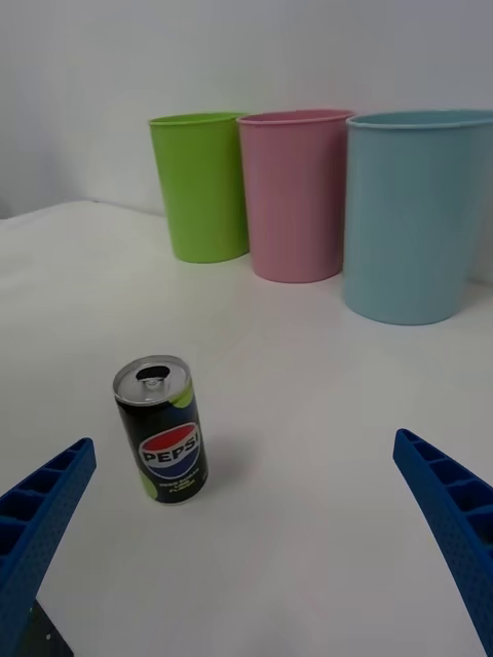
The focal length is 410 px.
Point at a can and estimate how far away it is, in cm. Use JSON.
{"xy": [158, 407], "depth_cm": 25.2}
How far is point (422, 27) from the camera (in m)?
0.49
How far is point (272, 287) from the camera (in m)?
0.60
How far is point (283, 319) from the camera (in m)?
0.52
